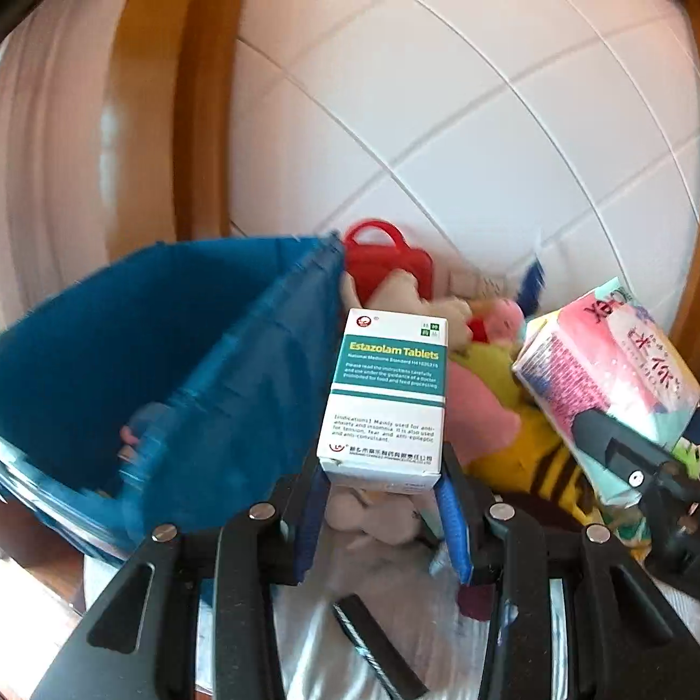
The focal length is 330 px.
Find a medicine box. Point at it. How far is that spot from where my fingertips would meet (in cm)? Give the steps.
Where the fingertips would meet: at (377, 449), depth ≈ 13.1 cm
Medicine box: at (387, 396), depth ≈ 10.0 cm
Forward = object depth - fingertip depth = 10.0 - 13.1 = -3.1 cm
Right of the fingertips ≈ 0.3 cm
Down from the fingertips ≈ -2.5 cm
Straight-line distance = sqrt(forward^2 + right^2 + down^2) = sqrt((-3.1)^2 + 0.3^2 + (-2.5)^2) = 4.0 cm
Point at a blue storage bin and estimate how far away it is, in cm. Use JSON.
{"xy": [163, 388], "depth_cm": 58.4}
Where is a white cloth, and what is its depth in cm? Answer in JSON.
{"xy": [325, 620], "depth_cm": 28.1}
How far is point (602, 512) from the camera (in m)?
0.327
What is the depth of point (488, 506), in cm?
8.1
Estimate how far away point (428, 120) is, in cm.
66.6
